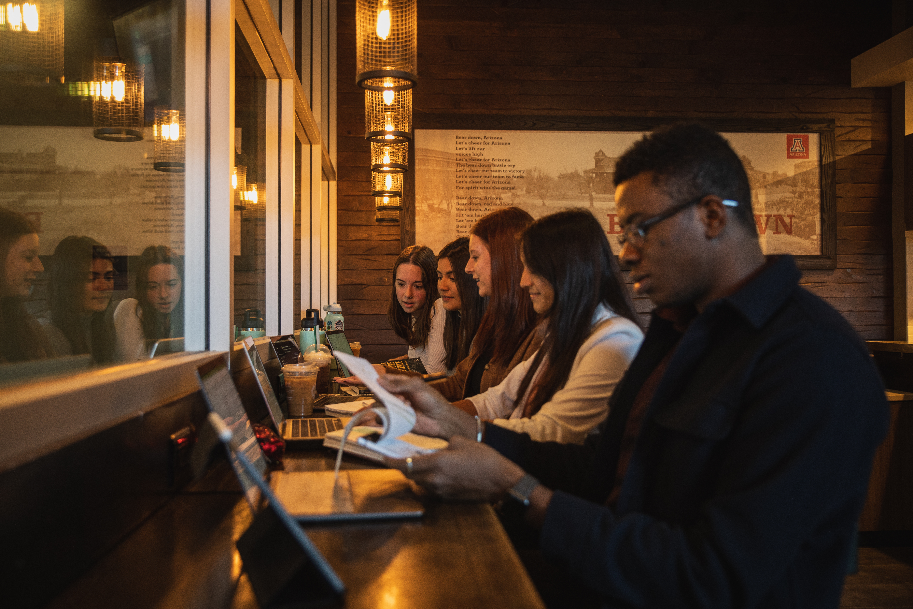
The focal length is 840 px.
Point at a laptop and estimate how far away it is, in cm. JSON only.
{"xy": [304, 483], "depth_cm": 117.8}
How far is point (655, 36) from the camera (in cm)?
401.1
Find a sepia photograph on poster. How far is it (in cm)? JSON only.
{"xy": [590, 182], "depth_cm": 392.9}
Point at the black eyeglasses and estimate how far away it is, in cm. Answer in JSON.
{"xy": [652, 221], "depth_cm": 113.7}
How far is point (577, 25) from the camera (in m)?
3.987
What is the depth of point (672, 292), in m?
1.138
